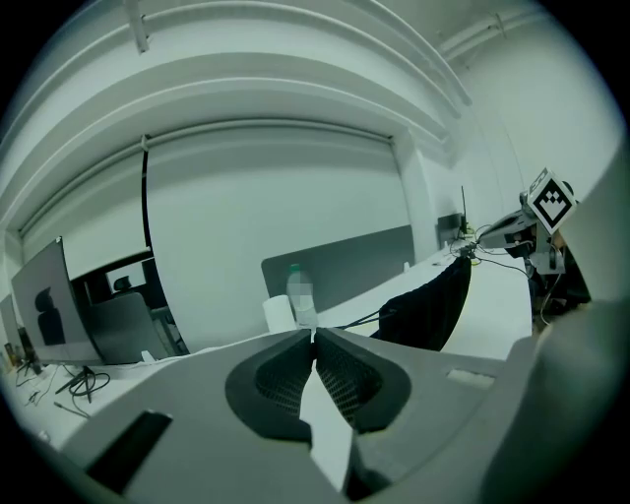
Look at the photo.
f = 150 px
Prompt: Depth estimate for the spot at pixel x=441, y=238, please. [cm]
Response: Depth: 98.4 centimetres.

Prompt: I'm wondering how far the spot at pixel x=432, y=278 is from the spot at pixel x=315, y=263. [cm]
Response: They're about 54.9 centimetres apart.

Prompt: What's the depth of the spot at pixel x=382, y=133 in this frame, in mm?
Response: Roughly 987 millimetres from the viewpoint.

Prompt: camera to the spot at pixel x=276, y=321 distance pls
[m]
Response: Its depth is about 0.366 metres.

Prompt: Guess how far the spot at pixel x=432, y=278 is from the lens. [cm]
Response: Looks like 58.3 centimetres.

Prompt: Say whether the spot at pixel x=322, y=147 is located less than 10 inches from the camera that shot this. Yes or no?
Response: No.

